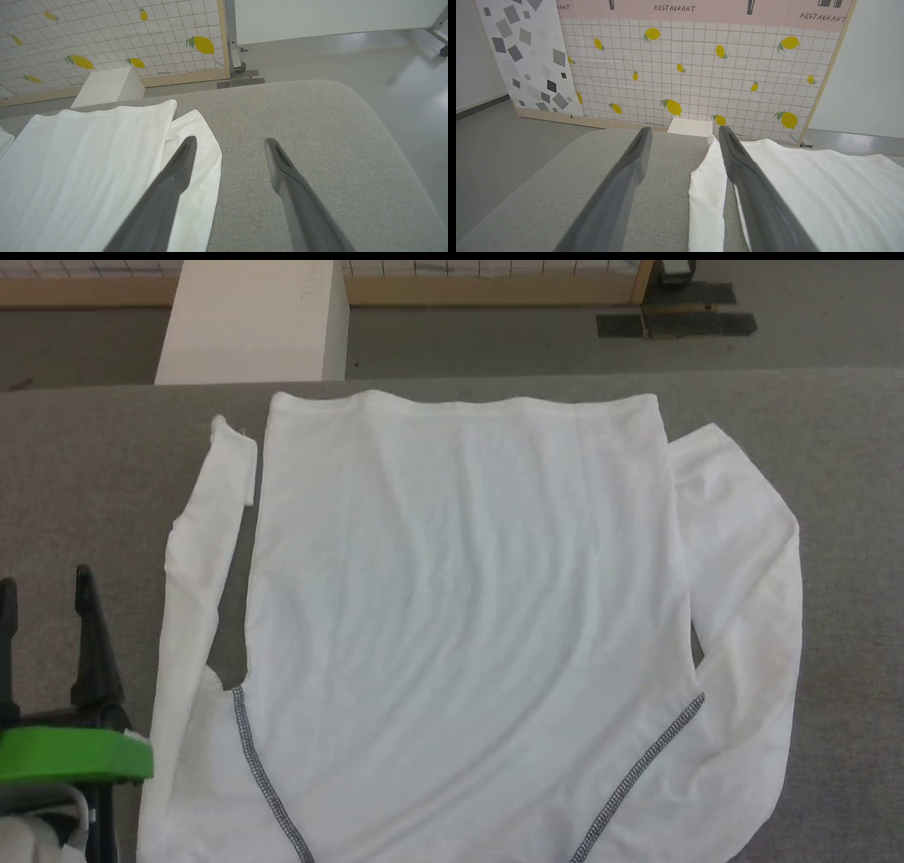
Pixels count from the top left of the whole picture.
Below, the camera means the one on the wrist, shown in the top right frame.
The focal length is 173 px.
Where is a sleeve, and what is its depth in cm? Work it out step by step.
Pixel: (706, 195)
Opposite edges: (688, 194), (725, 196)
Size in the image = sqrt((725 - 688)**2 + (196 - 194)**2) = 37 px
True size ~ 5.6 cm
Distance from the camera = focal length * true size / size in the image = 173 * 5.6 / 37 = 26.2 cm
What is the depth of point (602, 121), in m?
1.084
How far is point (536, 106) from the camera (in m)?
1.128
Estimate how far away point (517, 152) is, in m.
0.910
